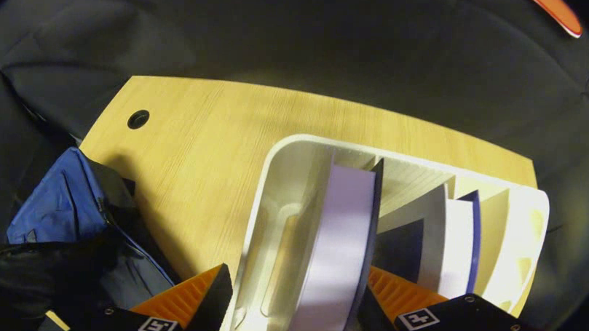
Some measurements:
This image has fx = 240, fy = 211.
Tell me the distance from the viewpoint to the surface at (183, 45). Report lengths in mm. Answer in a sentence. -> The surface at (183, 45) has a depth from the camera of 310 millimeters.
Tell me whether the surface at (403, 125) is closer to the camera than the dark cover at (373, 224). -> no
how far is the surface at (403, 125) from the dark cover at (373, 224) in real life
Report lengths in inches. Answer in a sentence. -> In the real scene, the dark cover at (373, 224) and the surface at (403, 125) are separated by 14.0 inches, point to point.
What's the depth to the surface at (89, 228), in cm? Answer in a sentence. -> The distance from the camera to the surface at (89, 228) is 18.6 centimeters.
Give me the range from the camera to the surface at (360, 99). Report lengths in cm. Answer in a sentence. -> Looking through the camera, the surface at (360, 99) is about 40.2 centimeters away.
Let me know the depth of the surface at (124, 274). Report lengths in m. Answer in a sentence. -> The distance between the lens and the surface at (124, 274) is 0.243 meters.
